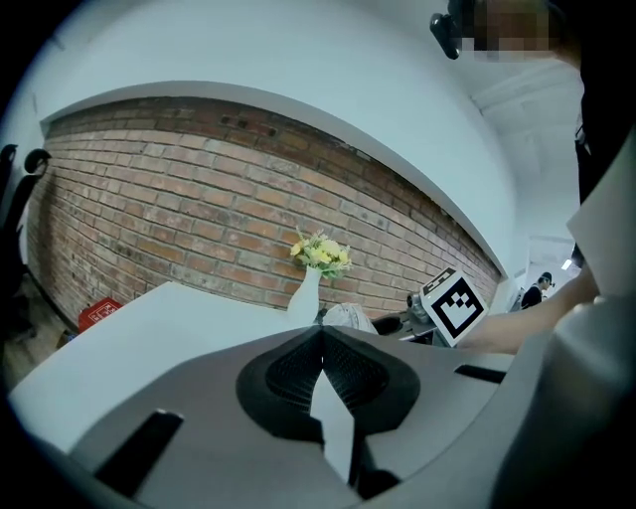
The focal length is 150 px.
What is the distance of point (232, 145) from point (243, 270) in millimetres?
442

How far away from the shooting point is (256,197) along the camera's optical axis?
465 mm

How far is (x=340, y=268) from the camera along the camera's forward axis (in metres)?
0.460

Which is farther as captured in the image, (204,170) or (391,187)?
(391,187)

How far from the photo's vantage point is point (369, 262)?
0.619 metres

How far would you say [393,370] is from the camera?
0.048 metres

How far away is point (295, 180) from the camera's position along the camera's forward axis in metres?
0.492

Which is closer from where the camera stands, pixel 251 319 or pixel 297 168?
pixel 251 319

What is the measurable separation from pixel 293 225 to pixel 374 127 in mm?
438

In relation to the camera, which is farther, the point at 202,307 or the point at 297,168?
the point at 297,168

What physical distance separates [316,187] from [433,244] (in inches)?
28.36

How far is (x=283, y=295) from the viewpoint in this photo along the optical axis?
1.751ft

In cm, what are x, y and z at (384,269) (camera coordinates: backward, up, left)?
(-64.8, -7.2, -29.4)

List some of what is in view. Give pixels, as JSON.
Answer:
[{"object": "umbrella", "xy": [348, 317]}]

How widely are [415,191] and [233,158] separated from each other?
81.2 centimetres

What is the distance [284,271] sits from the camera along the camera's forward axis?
0.524 m

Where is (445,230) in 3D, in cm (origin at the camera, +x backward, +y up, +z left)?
(-75.8, 14.7, -77.6)

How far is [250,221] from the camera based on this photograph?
47.0cm
